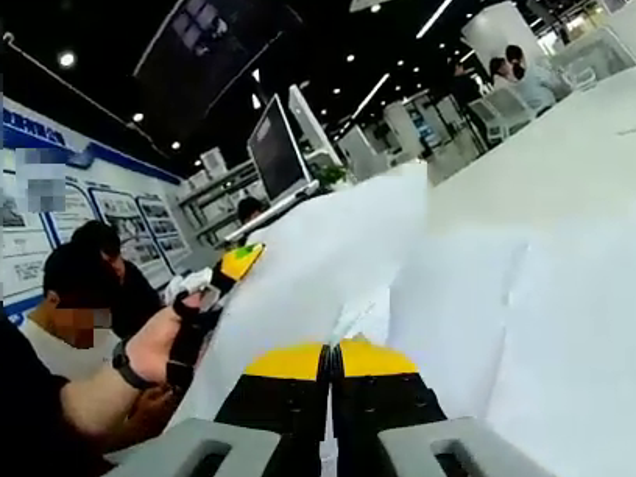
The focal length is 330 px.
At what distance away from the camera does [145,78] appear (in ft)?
3.05

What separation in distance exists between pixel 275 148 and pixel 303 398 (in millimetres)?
846

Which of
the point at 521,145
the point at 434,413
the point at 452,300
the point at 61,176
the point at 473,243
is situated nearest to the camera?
the point at 434,413

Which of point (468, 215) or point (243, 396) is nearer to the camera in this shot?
point (243, 396)

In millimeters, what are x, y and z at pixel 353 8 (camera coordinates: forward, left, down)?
(2952, -376, -2512)

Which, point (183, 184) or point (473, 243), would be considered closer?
point (473, 243)

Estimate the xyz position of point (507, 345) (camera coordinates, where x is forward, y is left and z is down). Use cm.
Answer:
(14.7, -9.8, 6.0)

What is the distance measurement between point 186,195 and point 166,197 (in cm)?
38.2

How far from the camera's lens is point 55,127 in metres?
2.06

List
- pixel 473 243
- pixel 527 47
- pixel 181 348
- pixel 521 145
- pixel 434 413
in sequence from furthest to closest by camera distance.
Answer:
pixel 527 47 > pixel 521 145 > pixel 181 348 > pixel 473 243 > pixel 434 413

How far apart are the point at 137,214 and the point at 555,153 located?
3698mm

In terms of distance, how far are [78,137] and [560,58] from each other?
364.7cm

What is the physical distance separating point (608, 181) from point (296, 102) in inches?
143.27

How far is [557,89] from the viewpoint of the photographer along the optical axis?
222.3cm

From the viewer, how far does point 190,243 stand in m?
4.56

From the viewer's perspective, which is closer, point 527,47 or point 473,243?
point 473,243

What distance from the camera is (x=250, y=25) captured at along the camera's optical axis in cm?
71.9

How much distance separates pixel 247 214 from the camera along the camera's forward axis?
112.72 inches

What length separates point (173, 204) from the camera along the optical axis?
4.68 meters

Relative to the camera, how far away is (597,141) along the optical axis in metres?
0.30

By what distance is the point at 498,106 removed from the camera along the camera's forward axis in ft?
8.76

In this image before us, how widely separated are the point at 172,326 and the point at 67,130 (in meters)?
3.10

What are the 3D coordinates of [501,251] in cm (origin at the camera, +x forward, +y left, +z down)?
(24.8, -15.4, 1.5)
